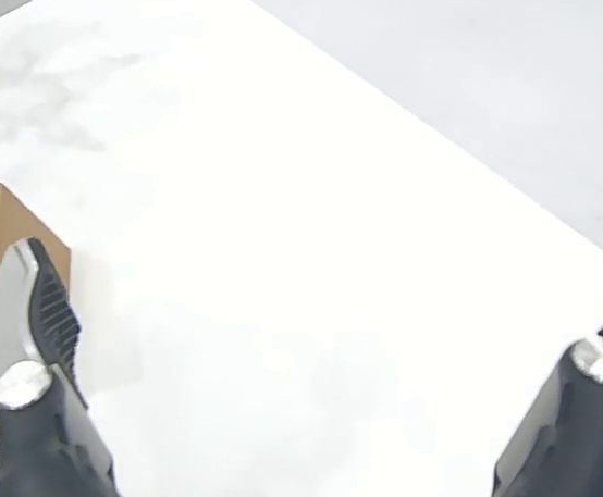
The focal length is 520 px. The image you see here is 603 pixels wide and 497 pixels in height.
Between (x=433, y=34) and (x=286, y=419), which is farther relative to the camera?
(x=433, y=34)

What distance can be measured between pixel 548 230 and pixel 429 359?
113 mm

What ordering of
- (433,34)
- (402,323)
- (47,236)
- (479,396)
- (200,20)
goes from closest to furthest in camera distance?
1. (479,396)
2. (402,323)
3. (47,236)
4. (200,20)
5. (433,34)

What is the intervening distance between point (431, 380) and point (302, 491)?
0.089 metres

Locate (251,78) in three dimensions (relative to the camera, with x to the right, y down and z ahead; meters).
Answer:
(-0.044, -0.156, 0.460)

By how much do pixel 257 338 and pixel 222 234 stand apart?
87 millimetres

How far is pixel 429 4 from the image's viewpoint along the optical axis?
1460mm

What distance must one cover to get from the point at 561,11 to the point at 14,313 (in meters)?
1.621

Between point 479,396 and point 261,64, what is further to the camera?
point 261,64

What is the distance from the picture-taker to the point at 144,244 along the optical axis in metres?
0.388

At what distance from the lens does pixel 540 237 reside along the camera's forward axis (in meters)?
0.314

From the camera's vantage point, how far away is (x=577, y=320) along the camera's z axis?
283 mm

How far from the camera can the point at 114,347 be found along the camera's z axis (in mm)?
349

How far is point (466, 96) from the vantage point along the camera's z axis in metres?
1.236

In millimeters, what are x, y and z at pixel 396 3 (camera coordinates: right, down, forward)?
(289, -754, 1494)

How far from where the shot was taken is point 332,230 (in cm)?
35.6

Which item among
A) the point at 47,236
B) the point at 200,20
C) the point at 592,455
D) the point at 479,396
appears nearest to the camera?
the point at 592,455

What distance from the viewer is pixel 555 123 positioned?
113.6 centimetres

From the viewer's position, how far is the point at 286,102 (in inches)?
17.03

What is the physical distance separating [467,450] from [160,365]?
0.611ft

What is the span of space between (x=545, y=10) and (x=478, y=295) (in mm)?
1392

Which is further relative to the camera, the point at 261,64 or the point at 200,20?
the point at 200,20

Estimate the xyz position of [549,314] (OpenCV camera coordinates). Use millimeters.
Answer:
(141, 37, 289)
